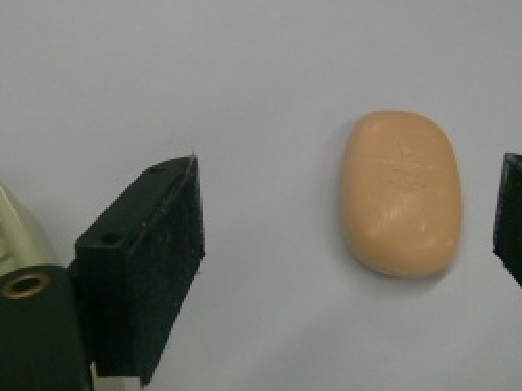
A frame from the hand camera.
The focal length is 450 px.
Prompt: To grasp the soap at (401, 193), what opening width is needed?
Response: Best guess: 5.5 centimetres.

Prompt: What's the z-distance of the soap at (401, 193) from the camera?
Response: About 20.0 centimetres.

